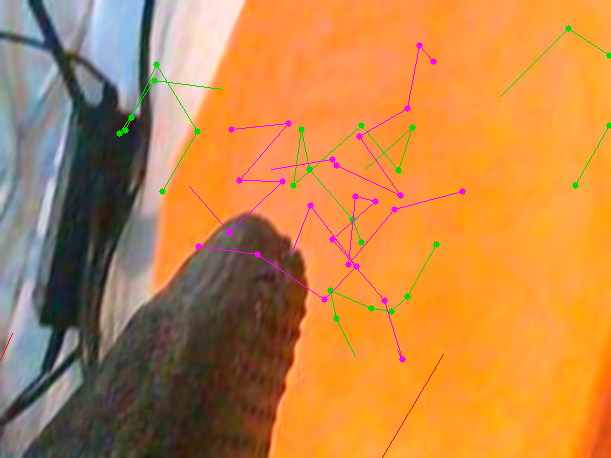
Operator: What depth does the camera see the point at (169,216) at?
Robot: 32.5 cm
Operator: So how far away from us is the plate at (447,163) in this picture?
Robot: 17.2 cm
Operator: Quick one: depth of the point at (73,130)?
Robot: 48.7 cm
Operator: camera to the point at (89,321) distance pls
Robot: 44.2 cm
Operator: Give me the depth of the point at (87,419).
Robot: 7.0 cm
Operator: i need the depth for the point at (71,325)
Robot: 49.7 cm
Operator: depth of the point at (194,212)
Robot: 31.3 cm
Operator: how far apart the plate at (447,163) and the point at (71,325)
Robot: 37.1 cm
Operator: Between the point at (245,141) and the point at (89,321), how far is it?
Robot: 19.3 cm
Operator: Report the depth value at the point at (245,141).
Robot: 29.2 cm
